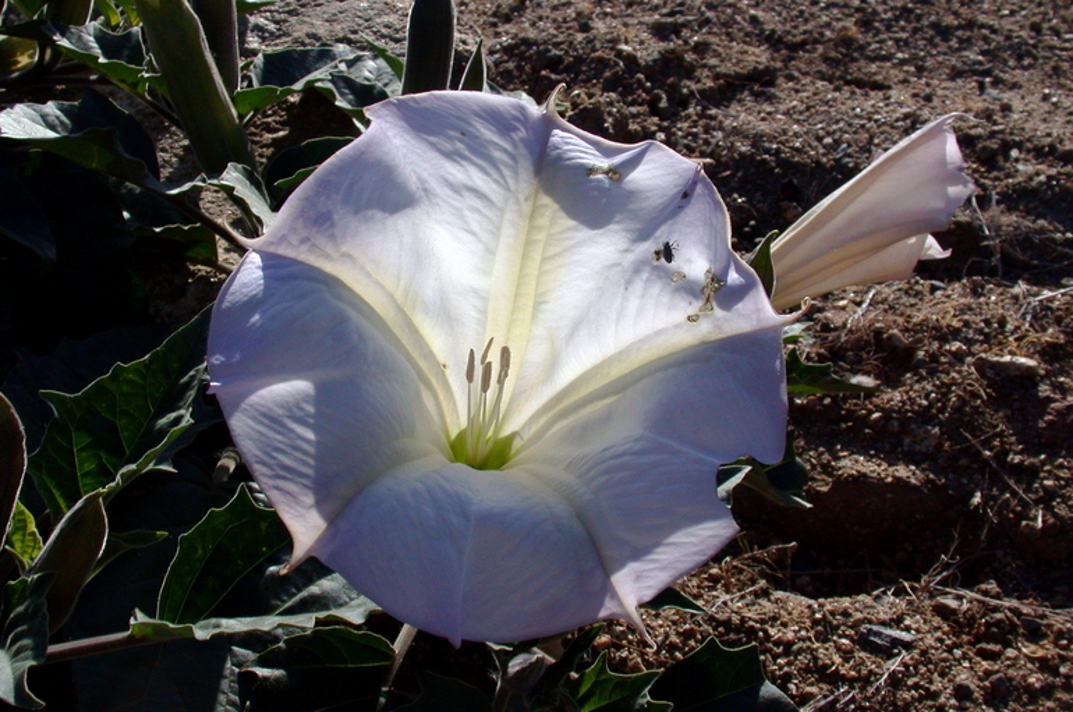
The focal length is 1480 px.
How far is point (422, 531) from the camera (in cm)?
30.6
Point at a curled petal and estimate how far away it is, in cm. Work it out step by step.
Pixel: (874, 219)
Opposite edges: (772, 298), (960, 152)
Size in pixels = √((960 - 772)² + (298 - 152)²) = 238 px
True size ≈ 6.6 cm
Depth = focal length · true size / size in pixels = 1480 · 6.6 / 238 = 41.0 cm
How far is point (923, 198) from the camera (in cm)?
39.9
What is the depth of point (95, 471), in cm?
38.4
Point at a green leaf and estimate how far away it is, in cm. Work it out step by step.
Pixel: (251, 622)
Opposite edges: (131, 633), (376, 608)
Size in pixels = √((376 - 131)² + (633 - 608)²) = 246 px
True size ≈ 5.8 cm
Depth = focal length · true size / size in pixels = 1480 · 5.8 / 246 = 34.9 cm
